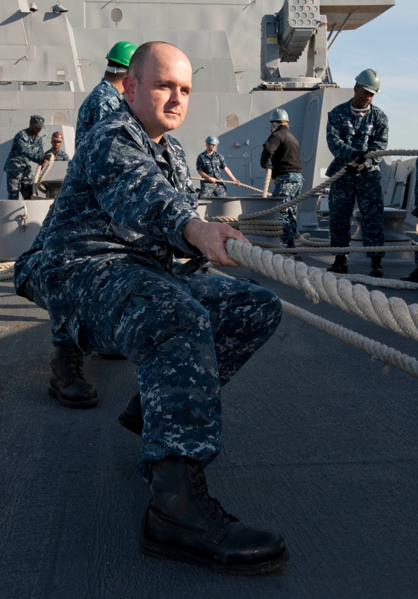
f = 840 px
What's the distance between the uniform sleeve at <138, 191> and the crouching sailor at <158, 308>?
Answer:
1.1 ft
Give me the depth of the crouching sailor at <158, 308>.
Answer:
7.1 ft
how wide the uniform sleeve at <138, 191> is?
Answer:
0.6 ft
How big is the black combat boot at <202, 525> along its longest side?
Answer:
1.2 ft
